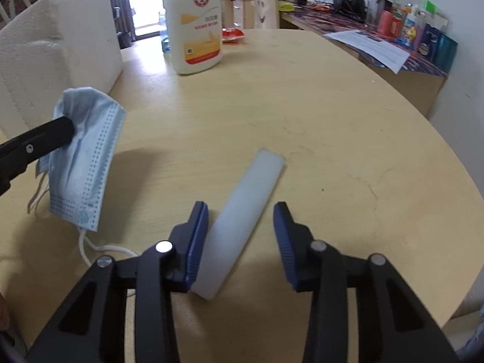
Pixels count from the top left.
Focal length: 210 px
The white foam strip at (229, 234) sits 119 mm from the camera.
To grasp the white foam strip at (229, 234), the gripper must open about 23 mm.
